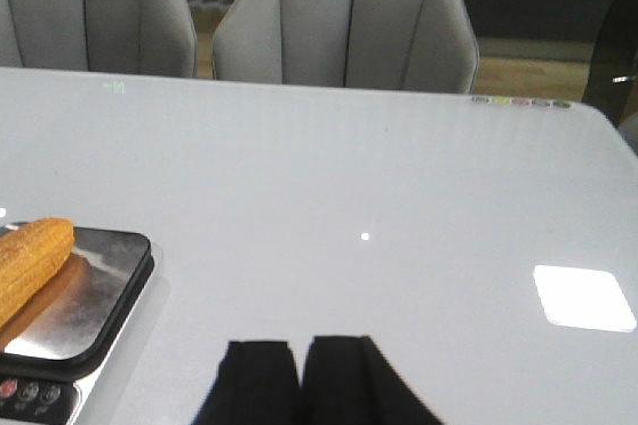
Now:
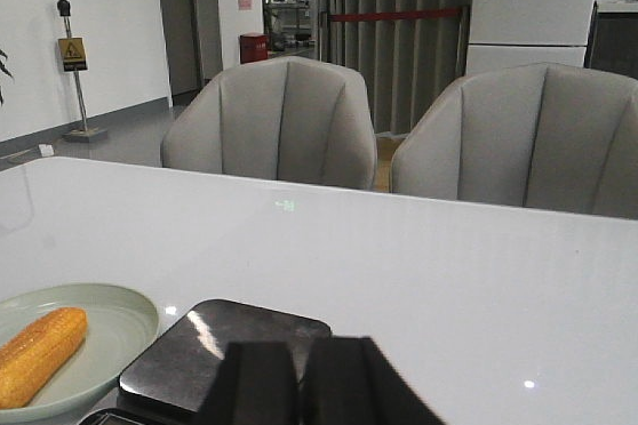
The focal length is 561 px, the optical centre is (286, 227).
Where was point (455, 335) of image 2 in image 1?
[278, 225]
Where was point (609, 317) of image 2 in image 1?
[413, 189]
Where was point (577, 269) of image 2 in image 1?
[387, 145]
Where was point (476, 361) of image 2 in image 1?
[297, 249]
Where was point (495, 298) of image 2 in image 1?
[314, 184]
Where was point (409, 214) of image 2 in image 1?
[232, 102]
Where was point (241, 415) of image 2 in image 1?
on the gripper
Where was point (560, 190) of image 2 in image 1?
[376, 64]
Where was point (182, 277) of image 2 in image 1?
out of view
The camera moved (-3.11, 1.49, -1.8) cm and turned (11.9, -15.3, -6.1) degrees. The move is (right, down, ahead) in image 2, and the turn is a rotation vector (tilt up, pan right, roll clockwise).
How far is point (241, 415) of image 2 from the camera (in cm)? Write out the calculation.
Same point in image 1: it moves with the camera, so can't triangulate
Estimated depth ~ 8.3 cm
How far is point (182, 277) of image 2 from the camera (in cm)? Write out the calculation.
Same point in image 1: out of view, so can't triangulate
Estimated depth ~ 67.0 cm
